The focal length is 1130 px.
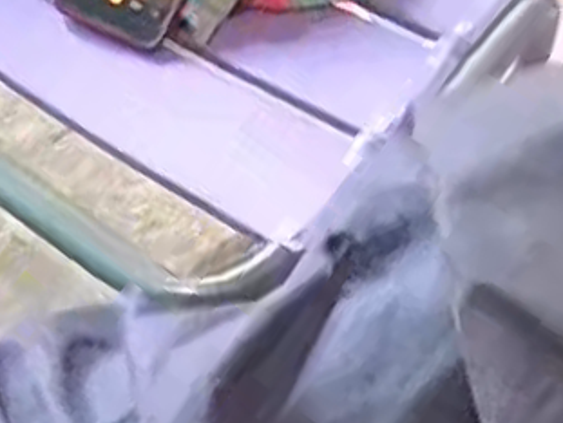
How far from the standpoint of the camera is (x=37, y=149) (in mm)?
1144

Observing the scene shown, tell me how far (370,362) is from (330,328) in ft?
0.03

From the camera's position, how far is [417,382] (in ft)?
0.70

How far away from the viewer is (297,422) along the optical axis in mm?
212

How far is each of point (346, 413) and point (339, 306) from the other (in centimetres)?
2.1

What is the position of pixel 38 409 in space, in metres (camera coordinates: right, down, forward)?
(-0.048, 0.039, 0.223)

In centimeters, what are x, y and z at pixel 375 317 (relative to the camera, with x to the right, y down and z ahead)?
(1.8, 2.0, 21.9)

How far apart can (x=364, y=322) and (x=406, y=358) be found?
0.01 meters

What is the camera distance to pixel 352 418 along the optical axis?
21.2 cm

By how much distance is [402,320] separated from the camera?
218mm

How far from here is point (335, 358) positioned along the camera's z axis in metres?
0.22

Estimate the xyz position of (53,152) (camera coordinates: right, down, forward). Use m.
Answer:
(-0.233, -0.060, 1.142)

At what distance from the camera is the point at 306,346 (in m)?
0.22

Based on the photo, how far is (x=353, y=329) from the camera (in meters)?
0.22

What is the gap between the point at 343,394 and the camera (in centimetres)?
21.3

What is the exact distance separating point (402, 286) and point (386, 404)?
0.02 m
